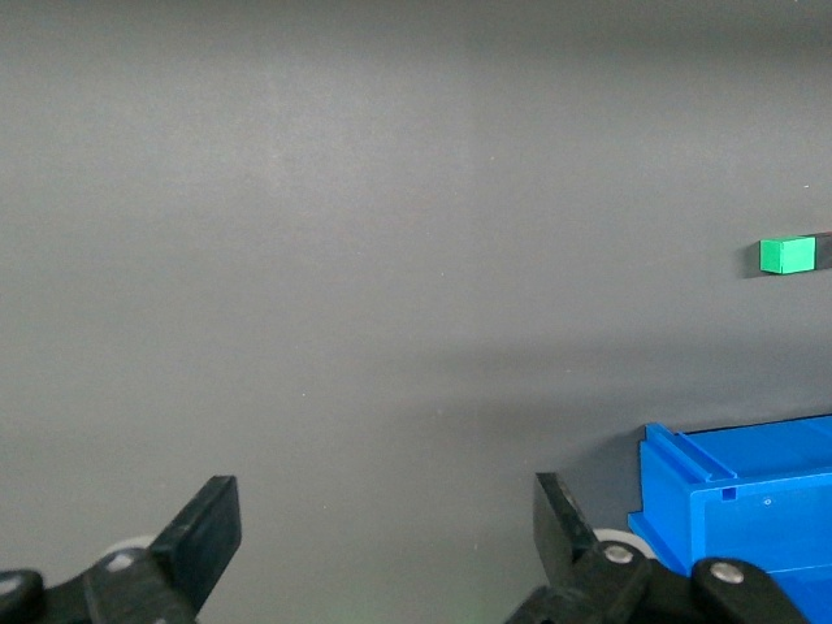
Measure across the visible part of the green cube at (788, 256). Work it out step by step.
Actual span ≈ 3.8 cm
Opposite edges: (788, 238), (788, 273)
Span in the image = 273 − 238 = 35 px
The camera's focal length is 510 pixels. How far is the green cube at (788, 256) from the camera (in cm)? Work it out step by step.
Depth = focal length × actual span / span in the image = 510 × 3.8 / 35 = 55.4 cm
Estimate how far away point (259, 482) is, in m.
0.607
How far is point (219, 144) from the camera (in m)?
0.535
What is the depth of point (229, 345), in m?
0.576
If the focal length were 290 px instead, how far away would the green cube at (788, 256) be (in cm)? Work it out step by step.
Depth = focal length × actual span / span in the image = 290 × 3.8 / 35 = 31.5 cm
